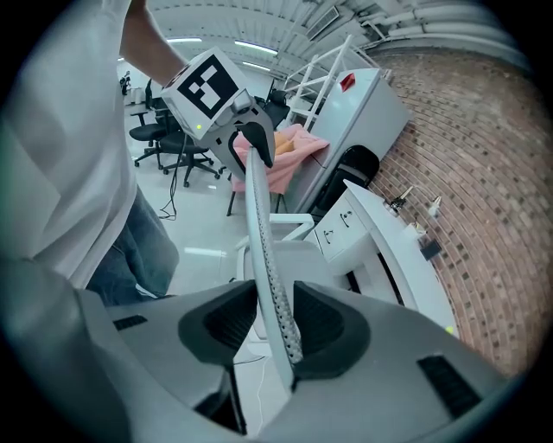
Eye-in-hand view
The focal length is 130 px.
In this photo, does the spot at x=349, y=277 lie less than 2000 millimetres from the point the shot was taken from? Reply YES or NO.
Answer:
YES
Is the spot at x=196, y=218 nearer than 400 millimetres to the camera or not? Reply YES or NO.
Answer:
NO
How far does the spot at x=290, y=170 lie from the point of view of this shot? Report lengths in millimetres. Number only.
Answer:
1046
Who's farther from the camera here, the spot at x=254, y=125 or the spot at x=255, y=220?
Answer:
spot at x=254, y=125
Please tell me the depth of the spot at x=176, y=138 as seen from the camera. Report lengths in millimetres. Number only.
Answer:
1022
